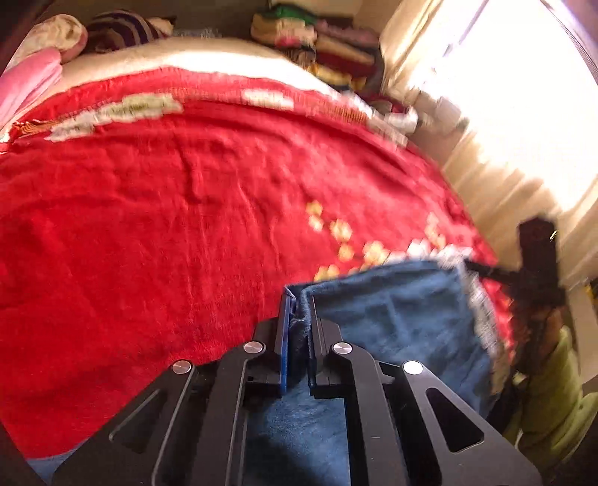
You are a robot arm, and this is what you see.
Q1. What distance is the red bedspread at column 168, row 224 from the camera at?
A1. 14.3 centimeters

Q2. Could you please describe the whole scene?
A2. A black gripper in the foreground is pinching a piece of blue fabric that lies on a bed with a red cover decorated with pale patches. On the right, an arm in a green sleeve holds another black device near the fabric's white patterned edge. Behind the bed are a stack of folded textiles and bright light coming through pale curtains.

Q3. Where along the depth axis is the surface at column 271, row 295, counting from the camera?
A3. 14.5 centimeters

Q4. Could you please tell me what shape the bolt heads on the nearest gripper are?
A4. They are round.

Q5. Give an estimate of the distance between the point at column 389, row 318 and the red bedspread at column 168, row 224.
A5. 16.9 centimeters

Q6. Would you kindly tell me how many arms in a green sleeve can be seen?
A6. Just one.

